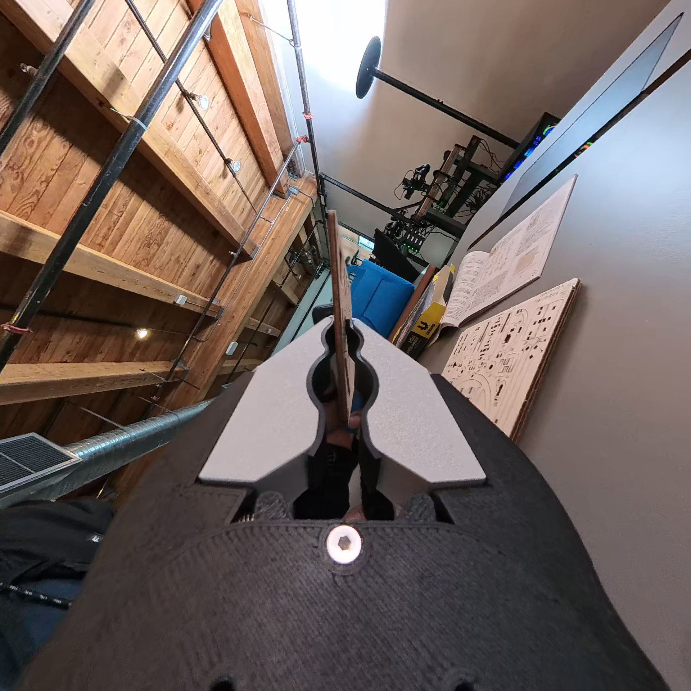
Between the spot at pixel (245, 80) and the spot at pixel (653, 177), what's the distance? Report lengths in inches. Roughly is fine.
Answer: 157 inches
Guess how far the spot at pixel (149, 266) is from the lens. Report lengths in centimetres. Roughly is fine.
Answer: 345 centimetres
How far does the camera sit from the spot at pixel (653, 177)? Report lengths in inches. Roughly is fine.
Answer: 8 inches
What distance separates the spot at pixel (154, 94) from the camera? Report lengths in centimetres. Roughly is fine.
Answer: 198 centimetres
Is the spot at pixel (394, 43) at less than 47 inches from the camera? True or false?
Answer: false
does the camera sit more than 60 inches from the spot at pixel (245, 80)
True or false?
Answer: true
